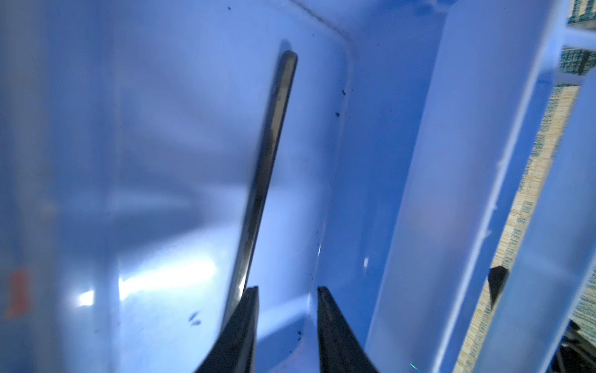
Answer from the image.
(1) What's the depth to the point at (290, 223)? Measure in millimetres.
Solution: About 149 mm.
(2) What's the depth to the point at (188, 305)? Measure in millimetres.
Solution: About 115 mm.
(3) What's the depth to the point at (167, 194)? Measure in millimetres.
Solution: About 96 mm.
(4) What's the depth to the point at (426, 279)? Measure in millimetres.
Solution: About 78 mm.
(5) What's the depth to the point at (506, 76)? Measure in millimetres.
Solution: About 62 mm.
(6) What's the depth to the point at (235, 207)? Measure in millimetres.
Solution: About 119 mm.
(7) The point at (171, 169) is how far from the camera? Measure in millimetres.
Solution: About 95 mm.
